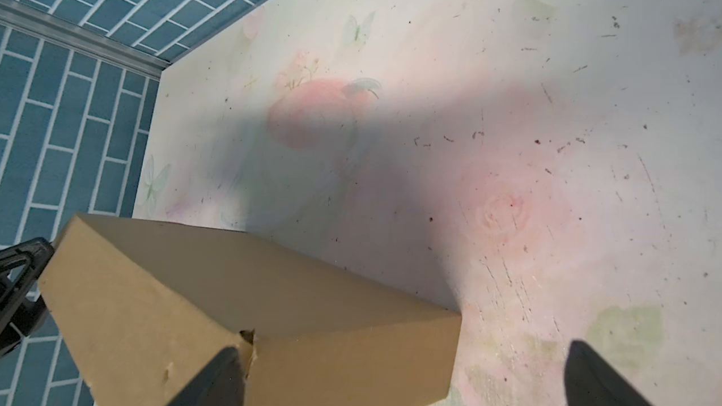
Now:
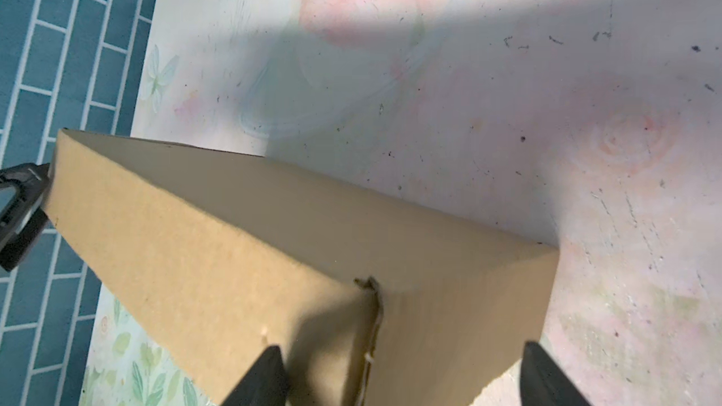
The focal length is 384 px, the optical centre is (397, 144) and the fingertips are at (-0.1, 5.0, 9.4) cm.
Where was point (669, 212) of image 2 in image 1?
[531, 271]
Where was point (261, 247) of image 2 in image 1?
[191, 308]
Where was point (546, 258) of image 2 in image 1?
[442, 320]
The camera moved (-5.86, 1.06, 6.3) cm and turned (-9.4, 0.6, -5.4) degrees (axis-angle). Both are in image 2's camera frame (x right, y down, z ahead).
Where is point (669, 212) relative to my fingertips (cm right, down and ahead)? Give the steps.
Same point in image 1: (531, 271)
Lens distortion: small
Corrected for the turn = (531, 271) rotated by (9.4, -0.6, 5.4) degrees = (512, 215)
Disparity in x = 512 - 669 = -157 px
Pixels from centre = 512 - 397 = 115 px
Depth = (focal length · move right - pixels from centre · move ahead) / disparity = (384 · (-5.86) - 115 · 6.3) / (-157) = (-2250.24 - 724.5) / (-157) = -2974.74 / (-157) = 18.9 cm
Right of the camera ≈ 13.4 cm
Down from the camera ≈ 3.1 cm
From the fingertips = (right, down, depth) - fingertips = (13.4, 3.1, 18.9) - (-0.1, 5.0, 9.4) = (13.5, -1.9, 9.5) cm
Between the fingers? no
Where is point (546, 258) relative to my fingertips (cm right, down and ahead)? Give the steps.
Same point in image 1: (442, 320)
Lens distortion: small
Corrected for the turn = (442, 320) rotated by (9.4, -0.6, 5.4) degrees = (423, 251)
Disparity in x = 423 - 546 = -123 px
Pixels from centre = 423 - 397 = 26 px
Depth = (focal length · move right - pixels from centre · move ahead) / disparity = (384 · (-5.86) - 26 · 6.3) / (-123) = (-2250.24 - 163.8) / (-123) = -2414.04 / (-123) = 19.6 cm
Right of the camera ≈ 7.6 cm
Down from the camera ≈ 5.4 cm
From the fingertips = (right, down, depth) - fingertips = (7.6, 5.4, 19.6) - (-0.1, 5.0, 9.4) = (7.7, 0.4, 10.2) cm
Between the fingers? no
